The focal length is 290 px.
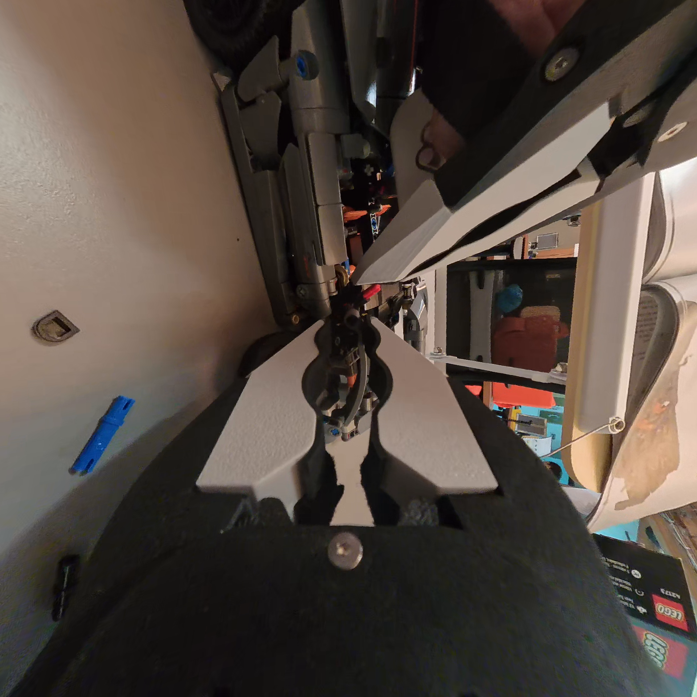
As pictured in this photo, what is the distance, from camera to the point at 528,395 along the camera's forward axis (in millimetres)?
1507

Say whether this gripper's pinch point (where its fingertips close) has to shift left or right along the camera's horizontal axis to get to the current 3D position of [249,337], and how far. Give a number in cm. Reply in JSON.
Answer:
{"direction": "left", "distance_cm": 5.0}

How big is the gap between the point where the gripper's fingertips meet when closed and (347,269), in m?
0.031

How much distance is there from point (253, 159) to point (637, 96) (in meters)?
0.128

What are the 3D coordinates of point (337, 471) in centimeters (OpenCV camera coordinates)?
(-0.9, 9.3, 22.1)

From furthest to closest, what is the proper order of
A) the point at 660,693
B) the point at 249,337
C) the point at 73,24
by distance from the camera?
the point at 249,337 > the point at 73,24 > the point at 660,693

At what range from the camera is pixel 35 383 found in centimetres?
8.3

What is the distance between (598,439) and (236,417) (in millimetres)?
294

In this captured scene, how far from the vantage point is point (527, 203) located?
0.356 ft

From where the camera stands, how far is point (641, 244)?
0.196 m

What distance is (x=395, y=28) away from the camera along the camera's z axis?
10.4 centimetres

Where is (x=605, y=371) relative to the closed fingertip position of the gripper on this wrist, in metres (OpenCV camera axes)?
(0.190, 0.032, 0.064)

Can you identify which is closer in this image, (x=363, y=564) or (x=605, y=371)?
(x=363, y=564)

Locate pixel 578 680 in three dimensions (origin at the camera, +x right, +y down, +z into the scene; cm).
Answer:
(2.9, 4.2, 3.7)

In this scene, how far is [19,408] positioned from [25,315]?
26 millimetres

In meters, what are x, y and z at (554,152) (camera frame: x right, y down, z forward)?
(0.057, -0.054, 0.081)

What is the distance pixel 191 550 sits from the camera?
0.049 metres

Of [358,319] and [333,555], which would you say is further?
[358,319]

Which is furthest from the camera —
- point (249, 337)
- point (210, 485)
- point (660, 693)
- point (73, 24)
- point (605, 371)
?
point (605, 371)

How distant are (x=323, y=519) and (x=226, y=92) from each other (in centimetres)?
24.4

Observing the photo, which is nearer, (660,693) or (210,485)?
(660,693)

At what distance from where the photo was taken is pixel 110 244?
9.6 cm

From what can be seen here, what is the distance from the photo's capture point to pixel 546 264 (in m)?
1.065

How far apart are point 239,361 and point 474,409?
0.347 ft

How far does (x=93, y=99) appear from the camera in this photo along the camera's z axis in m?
0.090

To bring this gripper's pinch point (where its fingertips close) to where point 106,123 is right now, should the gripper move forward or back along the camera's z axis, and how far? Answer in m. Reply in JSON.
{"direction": "back", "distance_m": 0.059}

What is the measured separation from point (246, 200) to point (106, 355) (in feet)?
0.287
